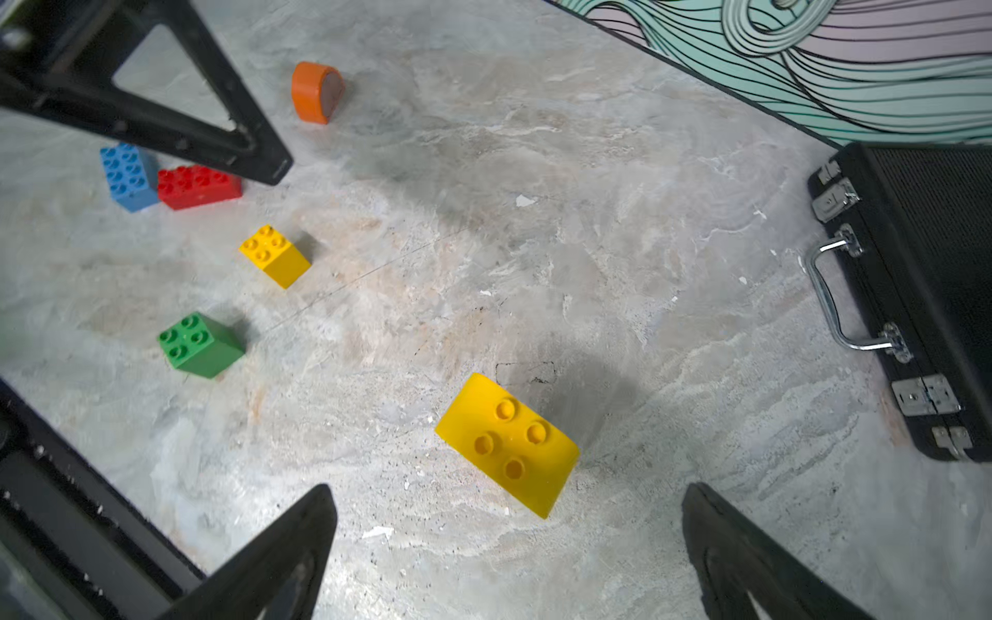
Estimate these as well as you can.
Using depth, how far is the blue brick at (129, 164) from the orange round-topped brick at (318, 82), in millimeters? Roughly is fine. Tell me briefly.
It comes to 194 millimeters.

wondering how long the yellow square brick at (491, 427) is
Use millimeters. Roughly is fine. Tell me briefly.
close to 59 millimeters

